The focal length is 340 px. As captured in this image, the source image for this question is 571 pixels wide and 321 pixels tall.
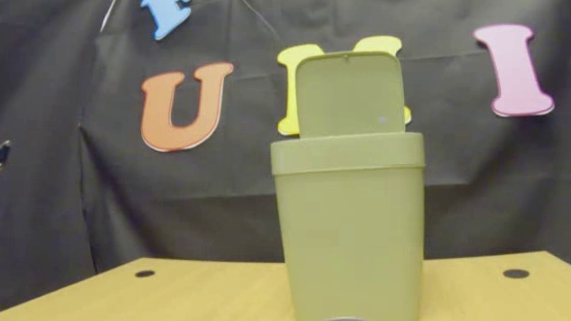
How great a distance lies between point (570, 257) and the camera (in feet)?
1.861

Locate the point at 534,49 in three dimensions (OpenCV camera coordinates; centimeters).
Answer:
(61.8, -37.6, 63.9)

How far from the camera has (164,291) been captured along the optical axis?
62.8 centimetres

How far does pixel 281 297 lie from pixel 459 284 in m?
0.338

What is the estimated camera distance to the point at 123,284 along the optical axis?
0.684 m

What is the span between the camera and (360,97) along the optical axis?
0.586 meters

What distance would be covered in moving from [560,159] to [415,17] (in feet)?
1.953

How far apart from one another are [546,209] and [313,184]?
641 mm

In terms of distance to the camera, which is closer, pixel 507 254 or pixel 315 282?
pixel 315 282

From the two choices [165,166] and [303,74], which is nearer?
[303,74]

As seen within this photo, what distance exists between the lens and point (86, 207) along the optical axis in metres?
0.995

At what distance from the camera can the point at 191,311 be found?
0.513m

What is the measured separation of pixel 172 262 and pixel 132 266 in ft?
0.423

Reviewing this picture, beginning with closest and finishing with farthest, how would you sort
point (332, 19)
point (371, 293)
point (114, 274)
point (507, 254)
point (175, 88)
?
point (371, 293) → point (507, 254) → point (114, 274) → point (332, 19) → point (175, 88)

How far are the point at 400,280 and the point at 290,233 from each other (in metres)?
0.164

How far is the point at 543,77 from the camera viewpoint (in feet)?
2.057

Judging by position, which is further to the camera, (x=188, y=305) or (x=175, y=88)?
(x=175, y=88)

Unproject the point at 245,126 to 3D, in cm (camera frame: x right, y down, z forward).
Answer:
(-11.4, -11.1, 93.3)

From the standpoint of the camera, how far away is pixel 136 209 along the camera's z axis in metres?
0.987

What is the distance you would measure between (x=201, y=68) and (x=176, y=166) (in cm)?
35.9

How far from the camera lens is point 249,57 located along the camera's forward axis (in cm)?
97.5

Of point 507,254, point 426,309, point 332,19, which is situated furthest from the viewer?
point 332,19

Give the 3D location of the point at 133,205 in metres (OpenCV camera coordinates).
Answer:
(-0.503, 0.144, 0.990)
